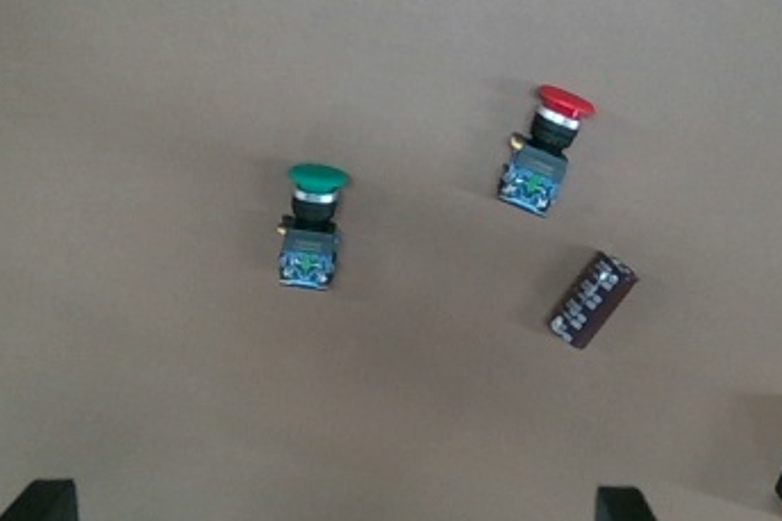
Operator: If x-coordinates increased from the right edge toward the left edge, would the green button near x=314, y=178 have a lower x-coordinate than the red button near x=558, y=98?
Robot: no
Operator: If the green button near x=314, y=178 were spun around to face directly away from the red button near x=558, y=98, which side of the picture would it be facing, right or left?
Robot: left
